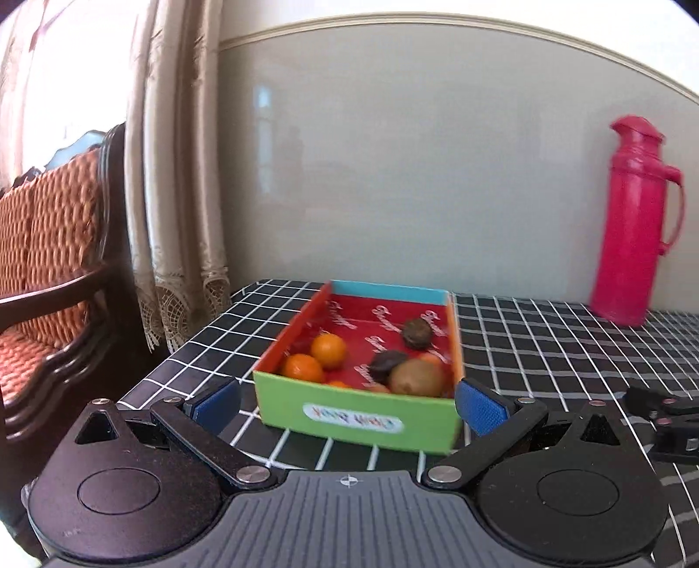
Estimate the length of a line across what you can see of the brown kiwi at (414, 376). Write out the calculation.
Physical size ≈ 4.5 cm
Edges: (390, 374), (443, 379)
Apparent size = sqrt((443 - 390)^2 + (379 - 374)^2) = 53 px
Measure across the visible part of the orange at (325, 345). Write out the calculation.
Physical size ≈ 4.0 cm
Edges: (317, 336), (342, 363)
Apparent size = sqrt((342 - 317)^2 + (363 - 336)^2) = 37 px
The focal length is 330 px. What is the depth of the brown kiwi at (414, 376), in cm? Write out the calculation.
Depth = focal length * physical size / apparent size = 330 * 4.5 / 53 = 28.0 cm
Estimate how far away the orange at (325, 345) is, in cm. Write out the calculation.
Depth = focal length * physical size / apparent size = 330 * 4.0 / 37 = 35.7 cm
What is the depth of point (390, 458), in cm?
23.8
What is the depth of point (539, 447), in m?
0.079
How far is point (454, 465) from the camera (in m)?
0.063
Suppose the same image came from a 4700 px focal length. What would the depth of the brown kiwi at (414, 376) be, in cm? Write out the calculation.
Depth = focal length * physical size / apparent size = 4700 * 4.5 / 53 = 399.1 cm
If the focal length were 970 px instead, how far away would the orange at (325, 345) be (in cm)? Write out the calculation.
Depth = focal length * physical size / apparent size = 970 * 4.0 / 37 = 104.9 cm
